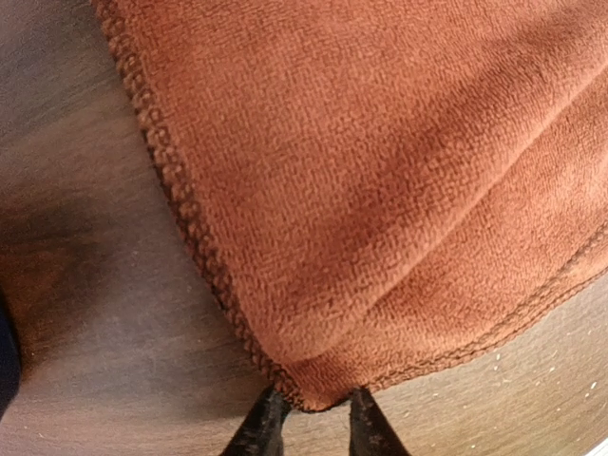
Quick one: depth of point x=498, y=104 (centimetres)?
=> roughly 7.2 centimetres
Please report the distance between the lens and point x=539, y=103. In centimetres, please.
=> roughly 7.2 centimetres
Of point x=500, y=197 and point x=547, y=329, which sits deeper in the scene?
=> point x=547, y=329
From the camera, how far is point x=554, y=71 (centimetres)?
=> roughly 7.1 centimetres
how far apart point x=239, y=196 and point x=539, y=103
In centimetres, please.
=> roughly 8.9 centimetres
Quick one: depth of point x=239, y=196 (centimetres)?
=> roughly 7.5 centimetres
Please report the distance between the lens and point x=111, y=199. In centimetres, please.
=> roughly 7.2 centimetres
